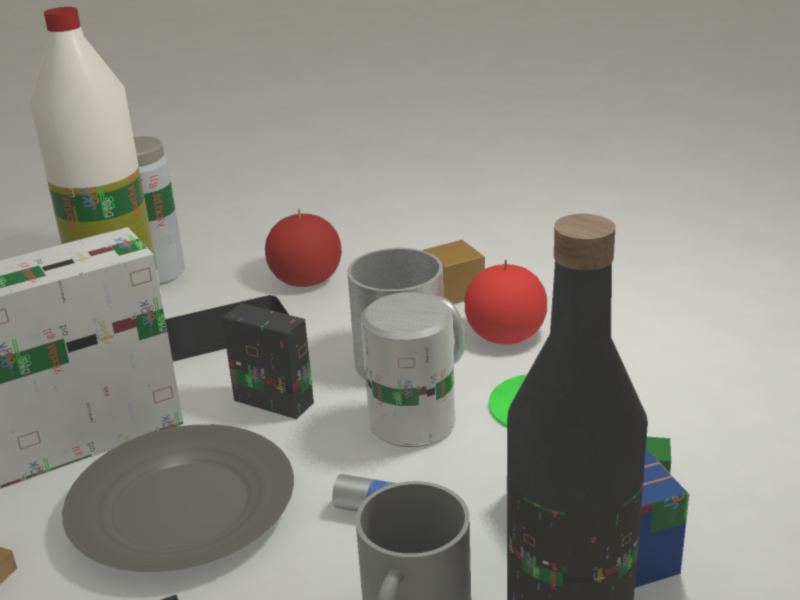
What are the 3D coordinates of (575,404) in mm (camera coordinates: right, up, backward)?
(90, -54, -537)

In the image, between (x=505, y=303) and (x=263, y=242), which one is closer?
(x=505, y=303)

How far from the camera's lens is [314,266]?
1.08 metres

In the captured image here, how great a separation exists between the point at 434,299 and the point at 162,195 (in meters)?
0.39

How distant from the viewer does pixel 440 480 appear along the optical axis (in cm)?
82.3

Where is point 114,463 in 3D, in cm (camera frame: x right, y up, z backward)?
(-23.0, -13.2, -84.1)

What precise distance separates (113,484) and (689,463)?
0.46 m

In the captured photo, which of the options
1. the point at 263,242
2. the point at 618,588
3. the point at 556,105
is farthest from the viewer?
the point at 556,105

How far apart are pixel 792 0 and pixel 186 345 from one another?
5.351ft

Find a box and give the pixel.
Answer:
(268,360)

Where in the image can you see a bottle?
(576, 439)

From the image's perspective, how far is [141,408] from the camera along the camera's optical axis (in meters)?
0.88

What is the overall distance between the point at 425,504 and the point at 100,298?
1.025 ft

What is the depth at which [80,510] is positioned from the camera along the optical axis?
79.1cm

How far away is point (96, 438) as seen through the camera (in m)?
0.87

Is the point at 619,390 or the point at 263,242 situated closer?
the point at 619,390

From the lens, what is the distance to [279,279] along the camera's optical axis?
1107 millimetres

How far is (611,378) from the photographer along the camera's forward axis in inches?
21.22

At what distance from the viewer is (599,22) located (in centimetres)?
203.8
